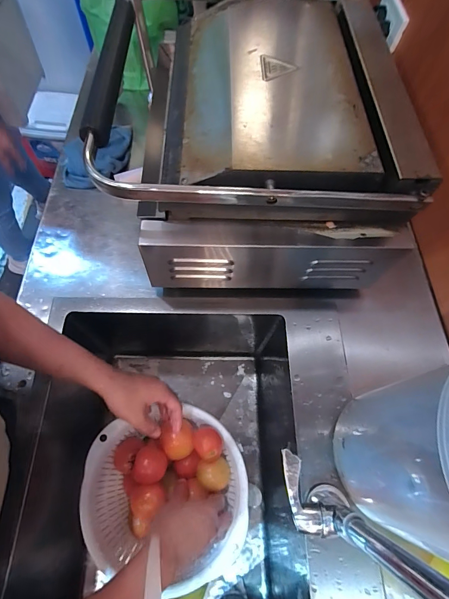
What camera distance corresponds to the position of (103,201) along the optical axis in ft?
1.680

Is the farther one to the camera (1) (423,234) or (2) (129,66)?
(2) (129,66)

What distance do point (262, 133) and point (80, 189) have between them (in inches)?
13.52

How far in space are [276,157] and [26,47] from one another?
0.844 m

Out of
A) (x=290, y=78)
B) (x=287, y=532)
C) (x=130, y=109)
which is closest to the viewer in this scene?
(x=290, y=78)

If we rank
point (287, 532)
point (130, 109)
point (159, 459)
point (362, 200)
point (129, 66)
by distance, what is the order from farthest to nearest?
point (130, 109) → point (129, 66) → point (287, 532) → point (159, 459) → point (362, 200)

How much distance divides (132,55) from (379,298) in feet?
2.003

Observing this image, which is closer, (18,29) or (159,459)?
(159,459)

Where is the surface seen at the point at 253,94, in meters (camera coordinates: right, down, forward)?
(0.032, -0.229, 0.348)

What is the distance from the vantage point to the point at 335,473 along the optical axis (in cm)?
37.5

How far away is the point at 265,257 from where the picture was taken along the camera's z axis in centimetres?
37.4

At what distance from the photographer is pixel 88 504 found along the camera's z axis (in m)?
0.462

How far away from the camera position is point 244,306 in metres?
0.460

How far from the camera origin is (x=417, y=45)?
0.510 meters

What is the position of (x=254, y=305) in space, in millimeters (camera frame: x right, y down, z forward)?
(43, 8, 459)

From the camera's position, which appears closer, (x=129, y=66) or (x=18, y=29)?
(x=129, y=66)

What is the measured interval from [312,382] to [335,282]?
135 mm

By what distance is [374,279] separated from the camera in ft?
1.406

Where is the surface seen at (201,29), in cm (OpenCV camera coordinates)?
(-3.1, -37.4, 42.5)

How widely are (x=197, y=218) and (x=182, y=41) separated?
31.8cm

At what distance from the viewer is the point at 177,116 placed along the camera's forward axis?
0.389 m

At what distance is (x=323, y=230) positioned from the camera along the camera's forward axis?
14.40 inches
